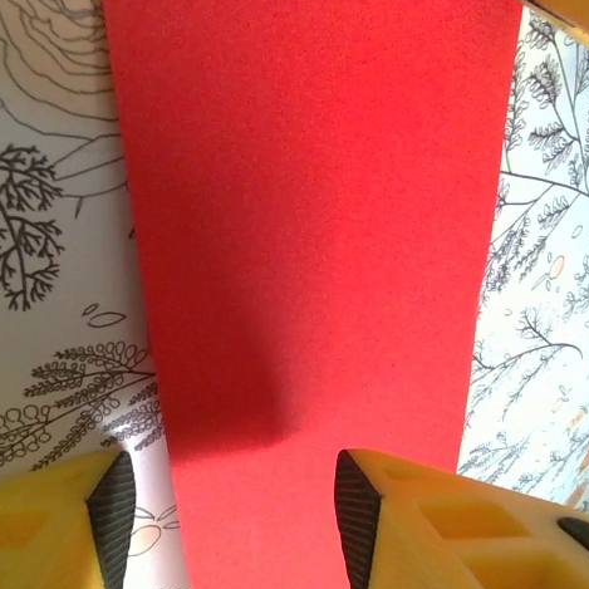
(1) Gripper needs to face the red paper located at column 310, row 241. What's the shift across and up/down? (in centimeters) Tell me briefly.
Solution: Shift it 1.5 cm to the right and 3.9 cm up.
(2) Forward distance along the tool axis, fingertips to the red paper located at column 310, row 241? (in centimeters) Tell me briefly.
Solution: Roughly 2.2 cm ahead of the tips.
